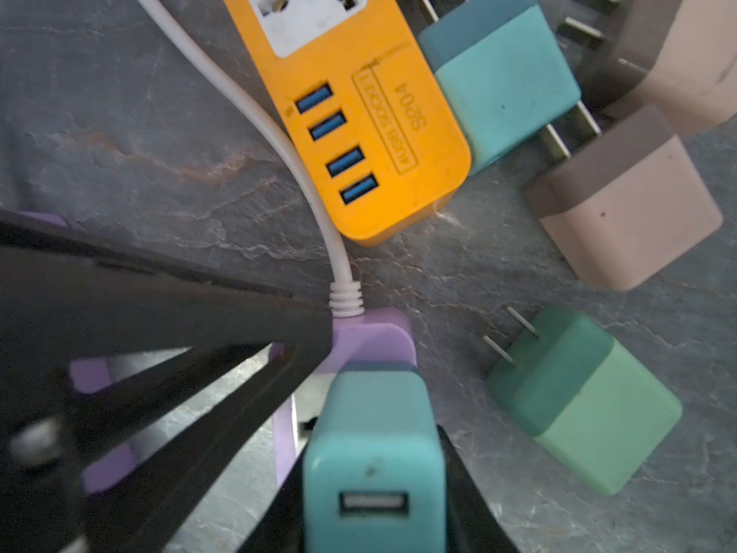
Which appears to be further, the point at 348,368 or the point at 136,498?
the point at 348,368

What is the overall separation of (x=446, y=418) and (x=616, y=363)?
0.209 feet

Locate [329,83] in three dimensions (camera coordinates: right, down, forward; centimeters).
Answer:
(-1.2, -5.9, 9.9)

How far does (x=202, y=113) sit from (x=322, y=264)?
3.18 inches

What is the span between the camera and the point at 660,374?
0.12 metres

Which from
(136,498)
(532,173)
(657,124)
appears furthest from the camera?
(532,173)

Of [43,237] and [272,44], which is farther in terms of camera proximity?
[272,44]

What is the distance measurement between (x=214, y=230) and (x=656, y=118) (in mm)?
165

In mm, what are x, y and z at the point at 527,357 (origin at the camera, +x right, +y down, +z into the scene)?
(56, 27, 109)

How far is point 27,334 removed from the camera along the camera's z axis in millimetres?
43

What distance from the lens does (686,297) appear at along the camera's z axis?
12.0 centimetres

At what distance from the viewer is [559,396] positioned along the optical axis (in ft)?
0.33

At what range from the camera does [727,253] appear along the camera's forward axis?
0.12 metres

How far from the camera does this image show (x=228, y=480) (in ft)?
0.46

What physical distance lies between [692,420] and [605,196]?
0.323 ft

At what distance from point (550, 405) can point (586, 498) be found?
0.06 meters

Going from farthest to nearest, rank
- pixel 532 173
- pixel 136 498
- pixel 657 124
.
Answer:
pixel 532 173, pixel 657 124, pixel 136 498

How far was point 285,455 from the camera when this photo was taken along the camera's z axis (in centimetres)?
10.5

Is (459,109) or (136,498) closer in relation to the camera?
(136,498)

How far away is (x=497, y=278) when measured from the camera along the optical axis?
0.13 m

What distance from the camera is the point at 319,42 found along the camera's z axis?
0.323 ft

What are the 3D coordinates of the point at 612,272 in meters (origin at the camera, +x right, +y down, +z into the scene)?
(0.080, -0.001, 0.100)

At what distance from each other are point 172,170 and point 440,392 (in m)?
0.15
